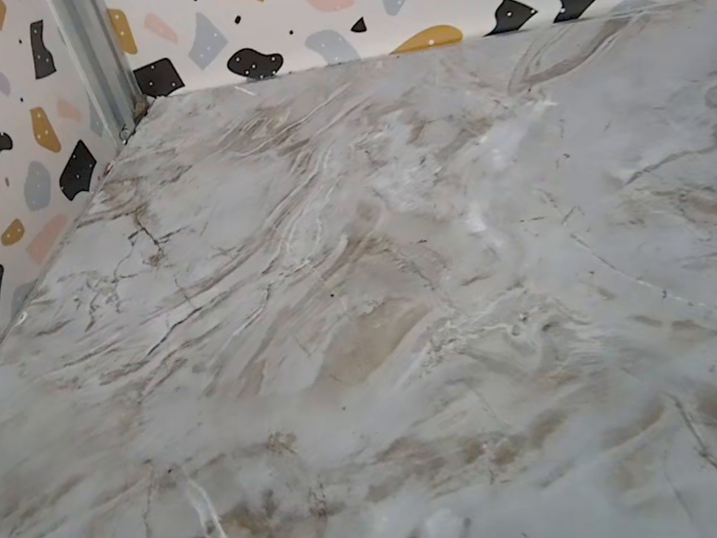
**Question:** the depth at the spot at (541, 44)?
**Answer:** About 43.5 centimetres

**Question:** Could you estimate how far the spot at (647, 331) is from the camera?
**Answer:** About 26.6 centimetres

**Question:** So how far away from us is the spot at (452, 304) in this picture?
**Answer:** About 29.1 centimetres

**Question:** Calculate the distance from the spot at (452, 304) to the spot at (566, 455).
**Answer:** About 7.8 centimetres

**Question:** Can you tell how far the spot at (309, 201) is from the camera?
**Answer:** About 36.3 centimetres

